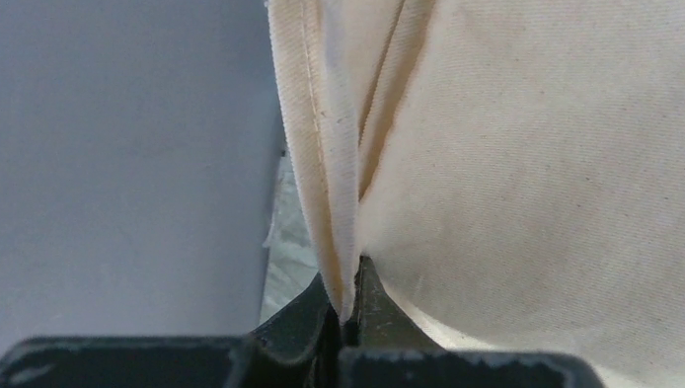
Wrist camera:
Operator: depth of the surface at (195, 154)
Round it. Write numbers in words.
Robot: sixteen centimetres
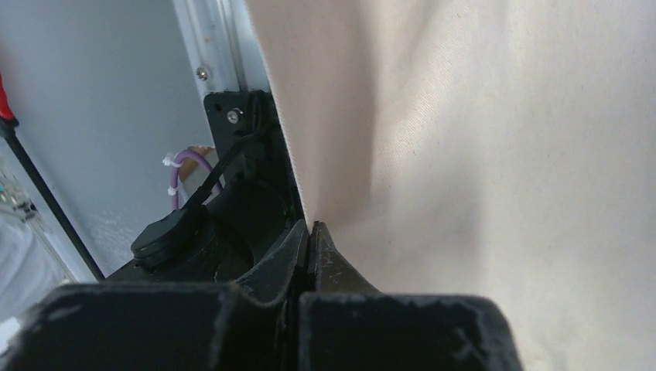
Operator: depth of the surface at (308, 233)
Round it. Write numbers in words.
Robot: twelve centimetres
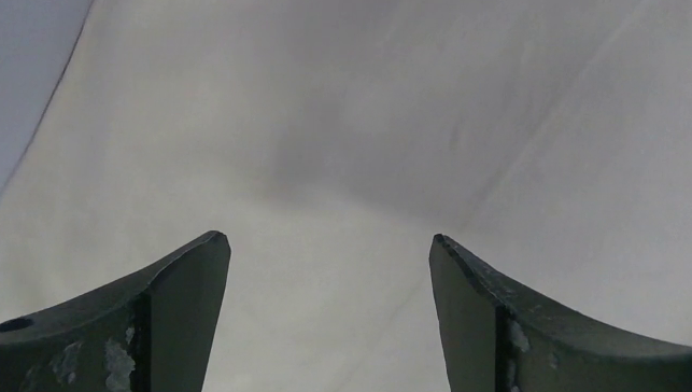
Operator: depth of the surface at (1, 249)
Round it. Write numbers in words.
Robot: twenty centimetres
